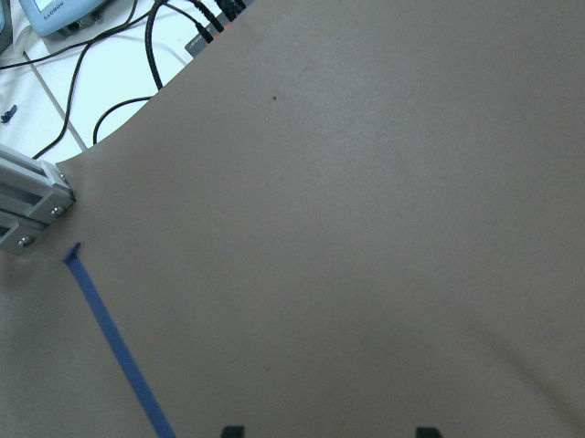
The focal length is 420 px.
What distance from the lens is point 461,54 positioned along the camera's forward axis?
0.267m

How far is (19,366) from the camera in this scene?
29.7cm

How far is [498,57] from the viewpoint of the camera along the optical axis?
0.852 ft

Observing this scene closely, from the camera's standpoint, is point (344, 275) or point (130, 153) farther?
point (130, 153)

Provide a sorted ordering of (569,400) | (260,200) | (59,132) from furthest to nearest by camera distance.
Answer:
(59,132) → (260,200) → (569,400)

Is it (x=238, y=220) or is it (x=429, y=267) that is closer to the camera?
(x=429, y=267)

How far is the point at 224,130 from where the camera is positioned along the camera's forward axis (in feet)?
0.995

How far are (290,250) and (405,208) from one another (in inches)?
2.91

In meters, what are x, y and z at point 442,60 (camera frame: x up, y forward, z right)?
(0.101, 0.270, 0.095)

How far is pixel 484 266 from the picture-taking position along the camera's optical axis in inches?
8.95

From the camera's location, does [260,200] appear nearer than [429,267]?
No

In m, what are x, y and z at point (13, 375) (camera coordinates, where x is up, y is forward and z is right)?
(-0.112, 0.296, -0.198)

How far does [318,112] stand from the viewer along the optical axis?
28.5cm

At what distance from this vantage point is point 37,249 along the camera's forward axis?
1.053 feet

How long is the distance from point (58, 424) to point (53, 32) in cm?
47.0

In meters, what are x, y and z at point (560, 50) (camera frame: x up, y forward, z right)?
(0.100, 0.250, 0.159)

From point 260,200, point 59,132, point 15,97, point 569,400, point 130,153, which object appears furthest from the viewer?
point 15,97

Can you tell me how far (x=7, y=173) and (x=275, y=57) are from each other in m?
0.195

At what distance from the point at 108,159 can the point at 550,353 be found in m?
0.313

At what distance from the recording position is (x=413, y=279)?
0.234 m

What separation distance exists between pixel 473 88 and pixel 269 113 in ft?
0.437

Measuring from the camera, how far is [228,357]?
0.837 feet

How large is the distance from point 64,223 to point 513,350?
30.9 centimetres
